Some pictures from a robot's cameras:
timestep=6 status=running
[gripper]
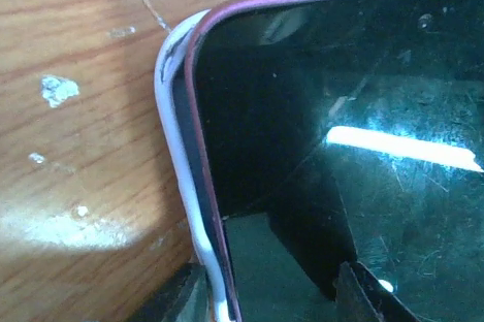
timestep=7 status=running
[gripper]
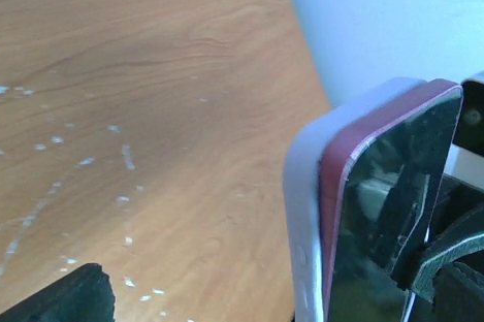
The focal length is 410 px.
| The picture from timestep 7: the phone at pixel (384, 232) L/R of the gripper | Right. |
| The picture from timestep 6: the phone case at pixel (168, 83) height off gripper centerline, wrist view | Up 0.049 meters. |
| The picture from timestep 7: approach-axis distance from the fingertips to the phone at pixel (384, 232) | 0.041 meters. |
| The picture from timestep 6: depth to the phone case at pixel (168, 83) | 0.078 meters. |
